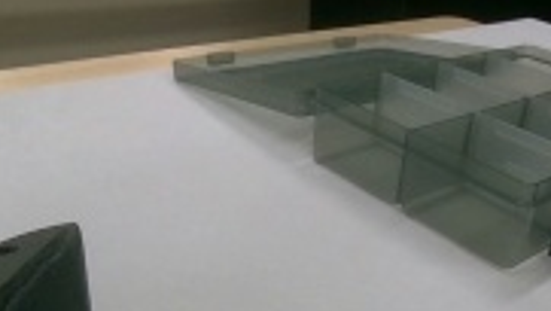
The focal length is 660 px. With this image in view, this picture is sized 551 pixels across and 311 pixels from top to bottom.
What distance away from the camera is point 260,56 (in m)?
0.495

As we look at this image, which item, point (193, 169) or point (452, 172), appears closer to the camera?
point (452, 172)

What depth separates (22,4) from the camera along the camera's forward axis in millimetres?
1506

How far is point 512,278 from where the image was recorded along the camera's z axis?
261mm

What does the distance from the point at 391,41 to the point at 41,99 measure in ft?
0.963

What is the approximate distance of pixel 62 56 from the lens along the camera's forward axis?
1605 mm

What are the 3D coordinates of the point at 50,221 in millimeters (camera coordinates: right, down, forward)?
(-93, 28, 281)

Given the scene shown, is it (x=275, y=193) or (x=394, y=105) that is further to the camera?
(x=394, y=105)

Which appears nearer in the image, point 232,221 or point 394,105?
point 232,221

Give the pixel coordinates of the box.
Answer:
[506,138]

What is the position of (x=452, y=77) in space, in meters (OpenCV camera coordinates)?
(0.103, -0.045, 0.381)

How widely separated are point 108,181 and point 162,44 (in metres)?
1.475

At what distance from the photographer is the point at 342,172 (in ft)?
1.088

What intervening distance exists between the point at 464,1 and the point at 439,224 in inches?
45.96

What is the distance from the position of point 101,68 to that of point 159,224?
0.271 meters

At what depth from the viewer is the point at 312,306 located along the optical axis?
238mm

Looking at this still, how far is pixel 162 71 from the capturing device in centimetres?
45.2

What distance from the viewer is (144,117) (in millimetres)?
385
